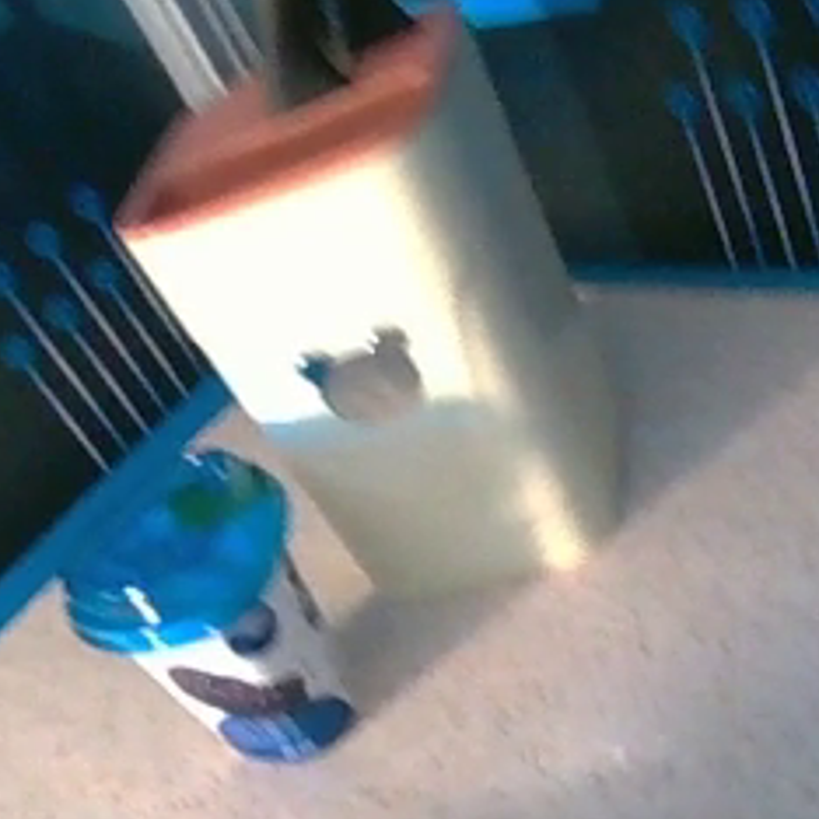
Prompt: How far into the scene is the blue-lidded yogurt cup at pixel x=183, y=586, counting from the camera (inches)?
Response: The camera is 20.2 in from the blue-lidded yogurt cup at pixel x=183, y=586.

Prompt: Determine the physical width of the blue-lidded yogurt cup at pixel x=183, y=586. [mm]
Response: I'd estimate 107 mm.

